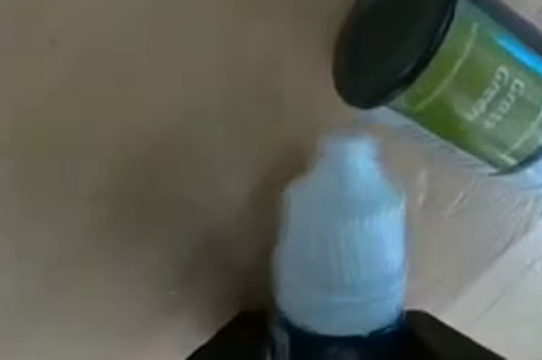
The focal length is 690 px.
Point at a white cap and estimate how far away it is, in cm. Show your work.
Pixel: (342, 226)
Edge pixels: (339, 135), (339, 335)
Size in the image = 335 - 135 = 200 px
Real size ≈ 2.6 cm
Distance = focal length · real size / size in the image = 690 · 2.6 / 200 = 9.0 cm
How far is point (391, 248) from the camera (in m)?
0.090
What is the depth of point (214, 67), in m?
0.085
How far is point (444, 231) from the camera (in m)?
0.108
